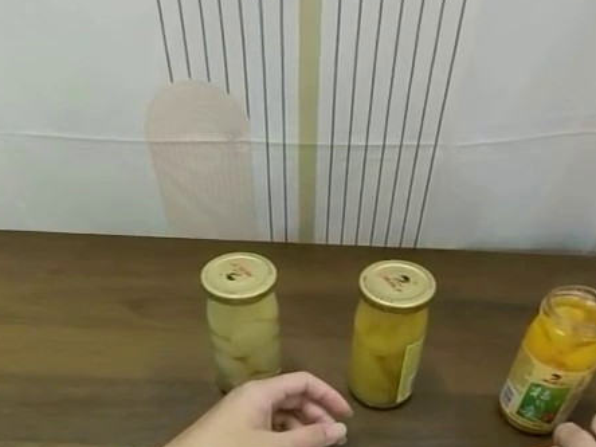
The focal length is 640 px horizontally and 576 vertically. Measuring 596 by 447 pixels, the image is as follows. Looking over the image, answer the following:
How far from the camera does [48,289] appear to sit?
25.75 inches

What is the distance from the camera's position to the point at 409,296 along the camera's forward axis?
17.78 inches

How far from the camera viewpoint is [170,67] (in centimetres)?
57.2

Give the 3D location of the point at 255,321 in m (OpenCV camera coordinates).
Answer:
(-0.033, 0.084, 0.486)

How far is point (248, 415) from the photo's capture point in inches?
16.39

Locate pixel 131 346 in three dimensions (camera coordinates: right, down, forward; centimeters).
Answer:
(-15.6, 12.8, 59.0)

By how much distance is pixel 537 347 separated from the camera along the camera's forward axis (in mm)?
458

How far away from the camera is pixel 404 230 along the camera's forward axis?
0.70m

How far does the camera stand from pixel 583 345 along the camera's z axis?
446mm

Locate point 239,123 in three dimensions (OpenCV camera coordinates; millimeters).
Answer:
(-53, -100, 610)

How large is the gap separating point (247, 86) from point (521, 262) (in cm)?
36.7

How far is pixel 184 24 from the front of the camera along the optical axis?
1.803 feet

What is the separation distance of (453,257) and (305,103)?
0.27 meters

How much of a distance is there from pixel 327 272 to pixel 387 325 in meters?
0.21

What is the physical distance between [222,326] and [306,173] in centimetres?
22.8

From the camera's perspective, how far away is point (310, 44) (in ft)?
1.82
